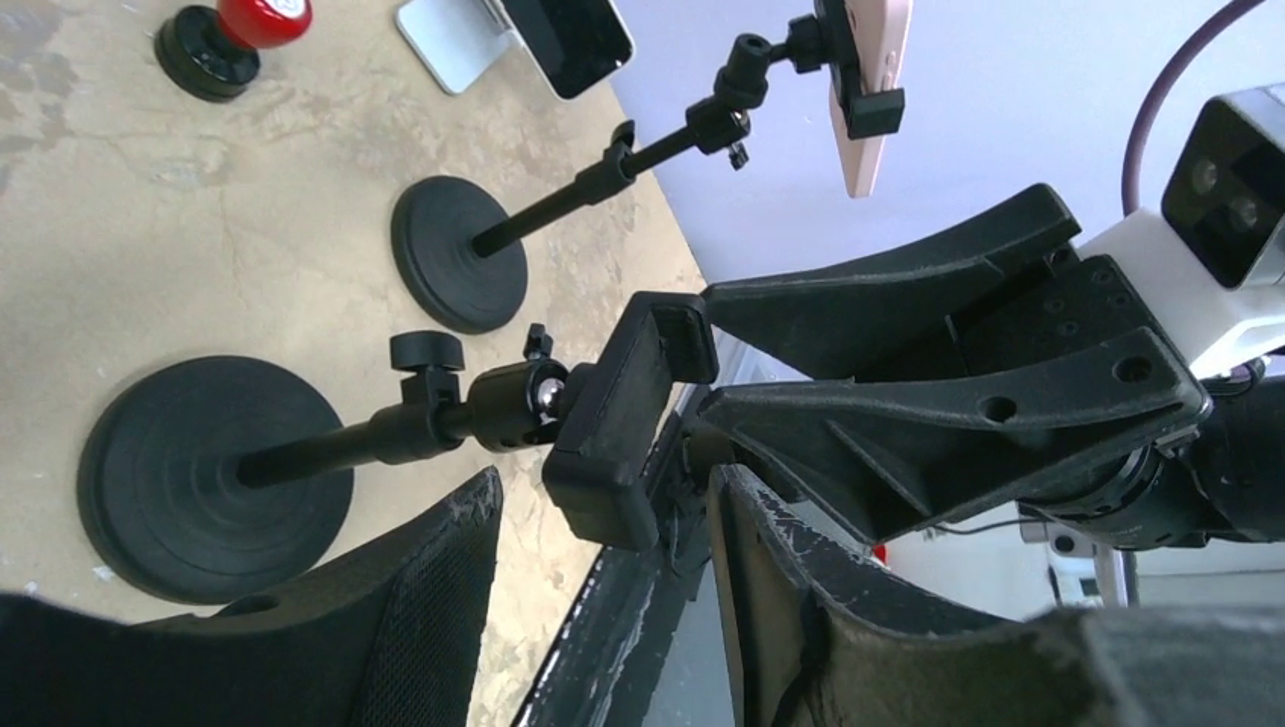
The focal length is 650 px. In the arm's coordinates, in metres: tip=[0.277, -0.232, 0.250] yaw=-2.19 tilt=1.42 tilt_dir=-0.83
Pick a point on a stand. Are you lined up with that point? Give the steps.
Stand: at (220, 458)
Spot straight below the gripper: (180, 576)
Error right in the picture ≈ -0.001 m
Error up in the picture ≈ 0.048 m
Picture right, in the arm's axes = (cos(yaw), sin(yaw)) = (cos(-2.19), sin(-2.19)) = (-0.580, -0.814)
Picture up, in the arm's axes = (-sin(yaw), cos(yaw)) = (0.814, -0.580)
Move = error right × picture right + error up × picture up = -0.001 × (-0.580, -0.814) + 0.048 × (0.814, -0.580) = (0.040, -0.027) m
Target = tip + move = (0.277, -0.232) + (0.040, -0.027) = (0.317, -0.259) m
Length of the move = √(0.040² + (-0.027)²) = 0.048 m
Lined up (within 0.02 m)? 0.048 ≥ 0.02, so no
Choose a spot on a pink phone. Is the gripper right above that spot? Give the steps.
Pink phone: at (876, 34)
Spot straight below the gripper: (180, 576)
Error right in the picture ≈ 0.083 m
Error up in the picture ≈ 0.201 m
Picture right, in the arm's axes = (cos(yaw), sin(yaw)) = (cos(-2.19), sin(-2.19)) = (-0.580, -0.814)
Picture up, in the arm's axes = (-sin(yaw), cos(yaw)) = (0.814, -0.580)
Move = error right × picture right + error up × picture up = 0.083 × (-0.580, -0.814) + 0.201 × (0.814, -0.580) = (0.115, -0.184) m
Target = tip + move = (0.277, -0.232) + (0.115, -0.184) = (0.392, -0.416) m
Length of the move = √(0.115² + (-0.184)²) = 0.217 m
Lined up (within 0.02 m)? 0.217 ≥ 0.02, so no
